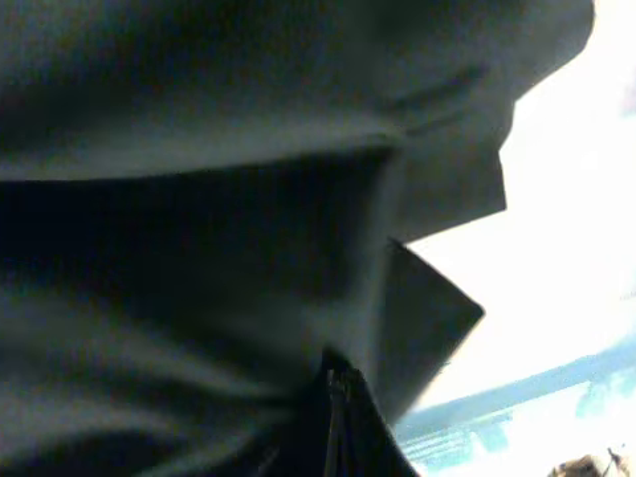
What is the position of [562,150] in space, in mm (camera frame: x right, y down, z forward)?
(133, -48, 224)

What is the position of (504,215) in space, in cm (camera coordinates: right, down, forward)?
(11.0, -1.4, 24.8)

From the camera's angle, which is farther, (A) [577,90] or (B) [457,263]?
(B) [457,263]

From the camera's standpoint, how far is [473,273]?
0.912ft

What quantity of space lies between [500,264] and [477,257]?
0.071ft

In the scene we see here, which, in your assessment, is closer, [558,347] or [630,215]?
[630,215]

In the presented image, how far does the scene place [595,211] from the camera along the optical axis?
26.2 centimetres

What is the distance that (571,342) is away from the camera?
365mm

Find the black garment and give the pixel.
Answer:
(184,199)

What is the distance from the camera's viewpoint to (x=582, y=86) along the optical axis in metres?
0.201

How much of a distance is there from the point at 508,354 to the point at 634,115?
0.215 meters

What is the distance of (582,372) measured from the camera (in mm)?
397

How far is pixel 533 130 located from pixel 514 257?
9.4 centimetres

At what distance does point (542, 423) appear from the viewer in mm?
418

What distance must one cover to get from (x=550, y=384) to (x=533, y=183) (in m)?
0.258

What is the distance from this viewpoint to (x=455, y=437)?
0.417m

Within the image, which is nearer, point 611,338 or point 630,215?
point 630,215

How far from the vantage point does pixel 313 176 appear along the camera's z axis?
0.151m
